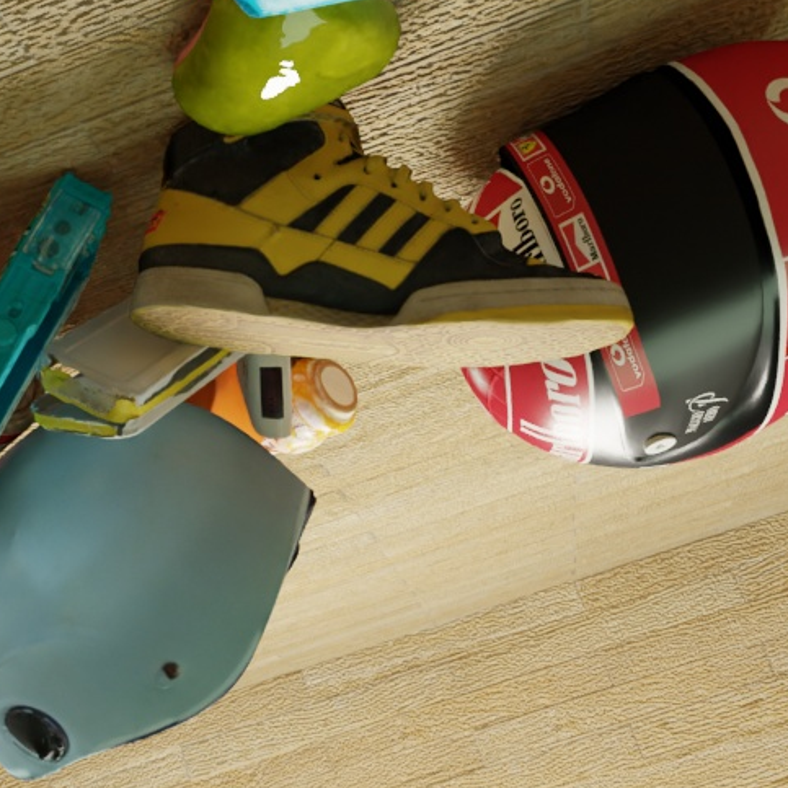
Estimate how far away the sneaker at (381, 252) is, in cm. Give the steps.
Opposite edges: (139, 261), (632, 312)
Real size across the view ≈ 24.3 cm
Size in pixels = sqrt((632 - 139)^2 + (312 - 261)^2) = 496 px
Focal length ≈ 1500 px
Distance = focal length * real size / size in pixels = 1500 * 24.3 / 496 = 73.5 cm
